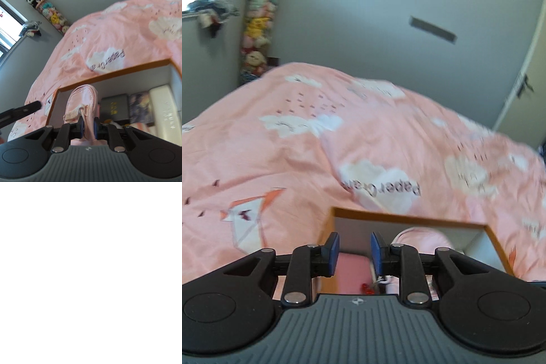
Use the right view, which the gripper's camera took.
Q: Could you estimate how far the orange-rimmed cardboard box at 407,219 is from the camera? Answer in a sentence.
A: I'd estimate 28.0 cm.
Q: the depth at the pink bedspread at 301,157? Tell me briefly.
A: Somewhere near 40.2 cm.
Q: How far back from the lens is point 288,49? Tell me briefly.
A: Roughly 152.5 cm from the viewpoint.
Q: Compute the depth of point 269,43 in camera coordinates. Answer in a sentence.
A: It's about 142.9 cm away.
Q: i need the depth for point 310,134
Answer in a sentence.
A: Its depth is about 46.7 cm.
